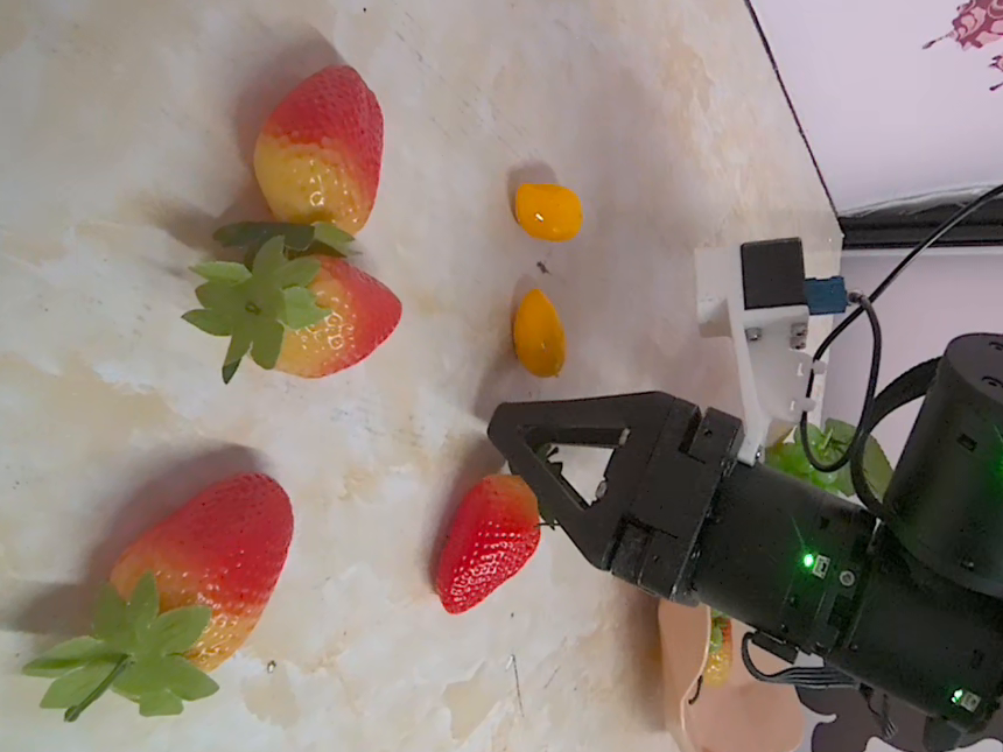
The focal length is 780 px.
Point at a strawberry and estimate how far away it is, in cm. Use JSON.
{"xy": [492, 539], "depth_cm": 31.8}
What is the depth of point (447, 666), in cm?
33.4
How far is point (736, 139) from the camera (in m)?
0.595
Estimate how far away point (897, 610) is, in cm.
26.1
